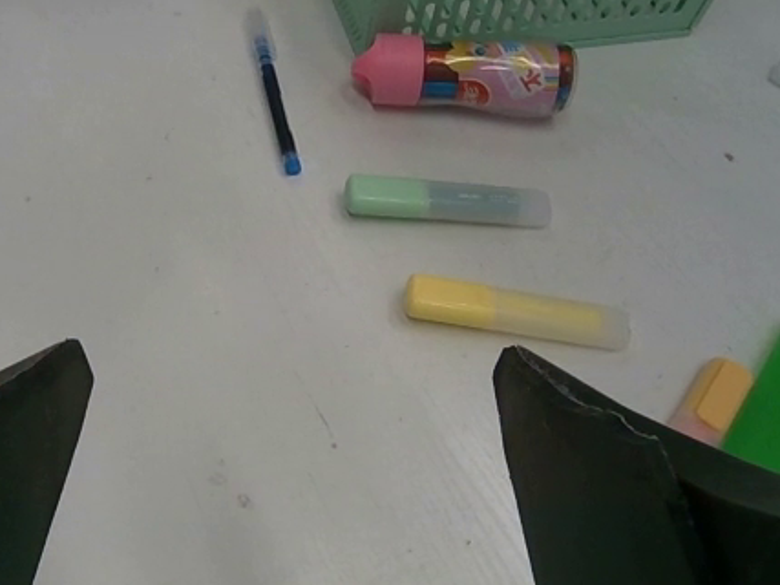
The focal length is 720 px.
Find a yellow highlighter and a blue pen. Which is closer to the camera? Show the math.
Yellow highlighter: at (435, 300), depth ≈ 35.9 cm
Blue pen: at (265, 50), depth ≈ 46.4 cm
Comparison: 35.9 < 46.4
Closer: yellow highlighter
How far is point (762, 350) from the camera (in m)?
0.38
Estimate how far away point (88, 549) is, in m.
0.30
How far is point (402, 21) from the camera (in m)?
0.44
